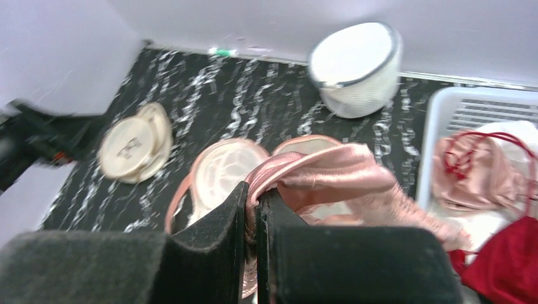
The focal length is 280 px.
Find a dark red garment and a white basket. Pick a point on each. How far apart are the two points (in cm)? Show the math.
Dark red garment: pixel (499, 275), depth ≈ 36.3 cm
White basket: pixel (355, 58), depth ≈ 50.1 cm
Offset in the image plane ≈ 37.0 cm
Depth offset = 50.1 − 36.3 = 13.8 cm
Distance = √(offset in the image plane² + depth offset²) = √(37.0² + 13.8²) = 39.5 cm
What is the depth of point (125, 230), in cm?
60.7
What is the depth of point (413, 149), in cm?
53.5
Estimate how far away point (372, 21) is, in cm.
54.0
